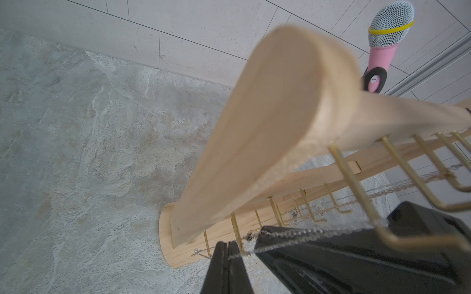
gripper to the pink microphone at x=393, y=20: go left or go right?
Right.
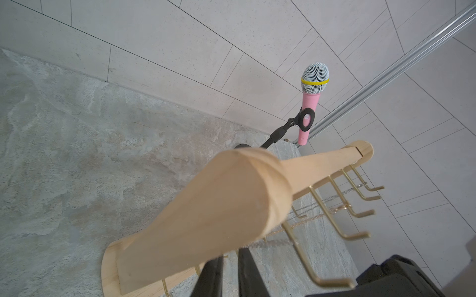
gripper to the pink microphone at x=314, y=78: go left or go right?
Right.
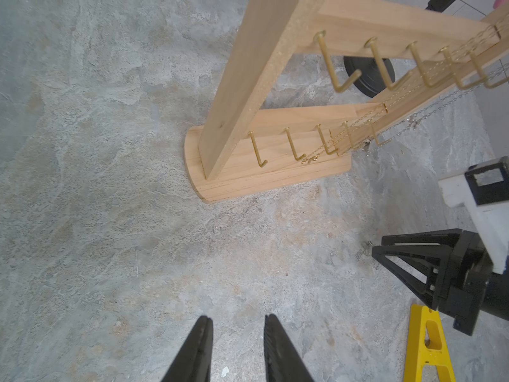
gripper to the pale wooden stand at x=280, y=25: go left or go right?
Right.
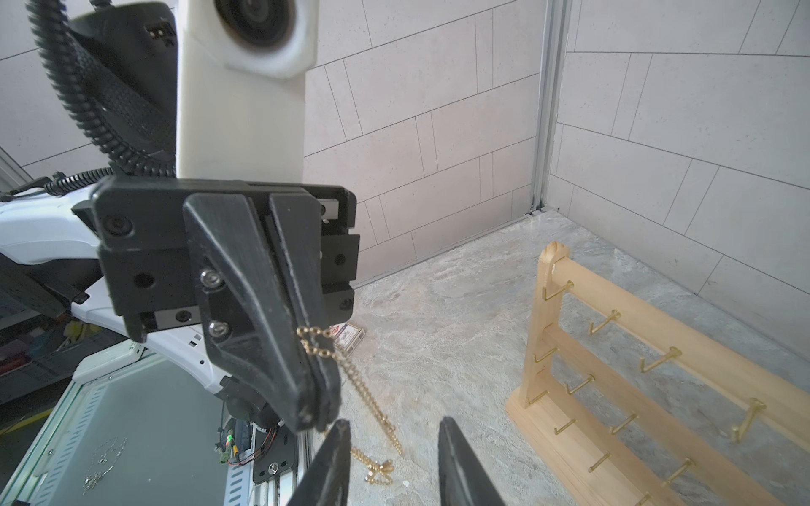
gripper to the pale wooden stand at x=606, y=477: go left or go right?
Right.
